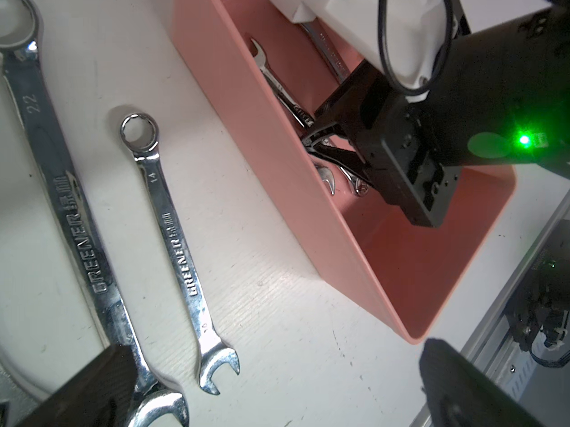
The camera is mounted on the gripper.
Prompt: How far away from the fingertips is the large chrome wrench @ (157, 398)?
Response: Something like 0.135 m.

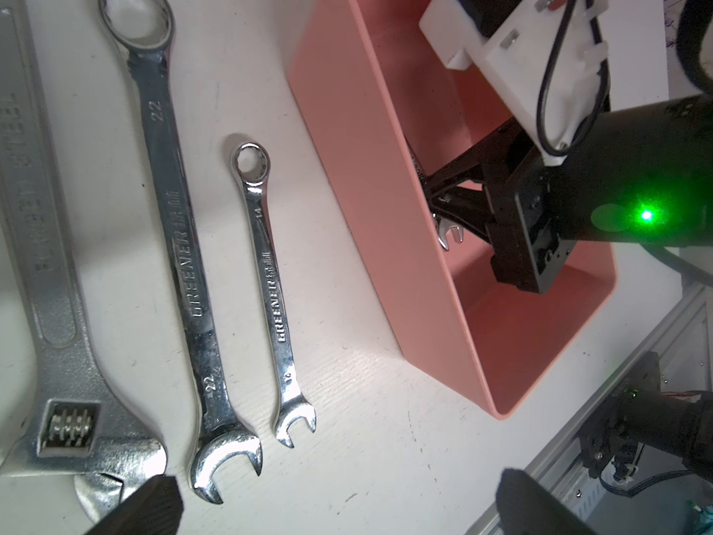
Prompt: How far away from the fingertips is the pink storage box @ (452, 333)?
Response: Something like 0.115 m.

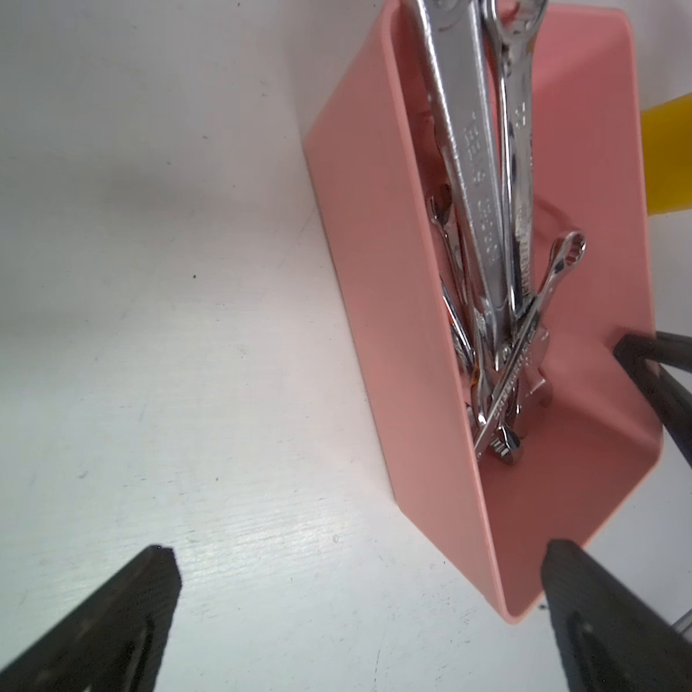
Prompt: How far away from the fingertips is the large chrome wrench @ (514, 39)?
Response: Something like 0.175 m.

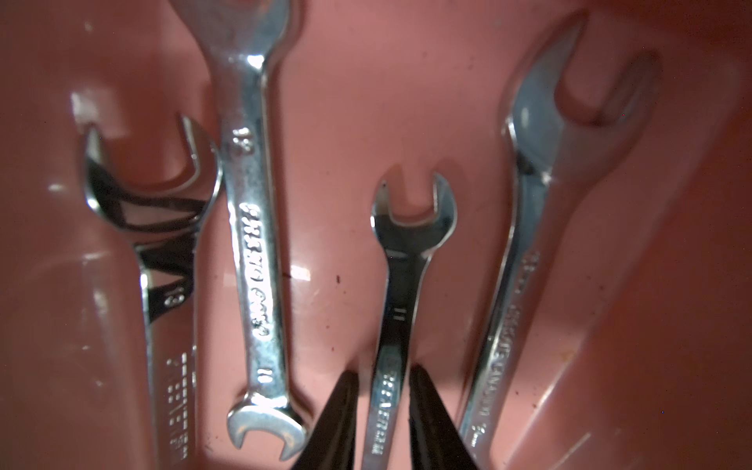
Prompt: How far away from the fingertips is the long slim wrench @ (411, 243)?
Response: Something like 0.054 m.

